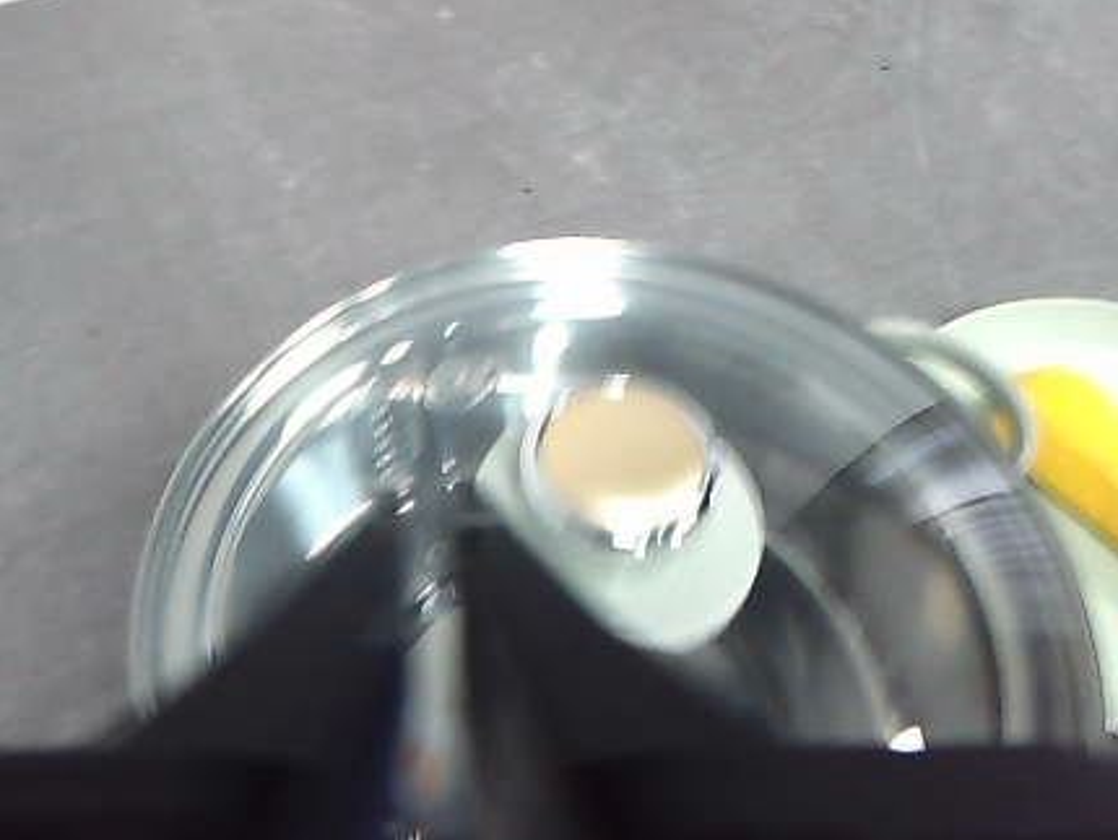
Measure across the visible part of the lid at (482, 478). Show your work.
Real size ≈ 23.7 cm
Edges: (180, 462), (1031, 509)
Size in pixels = √((1031 - 180)² + (509 - 462)²) = 852 px
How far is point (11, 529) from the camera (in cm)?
48.7
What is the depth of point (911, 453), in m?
0.350
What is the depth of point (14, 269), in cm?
58.9
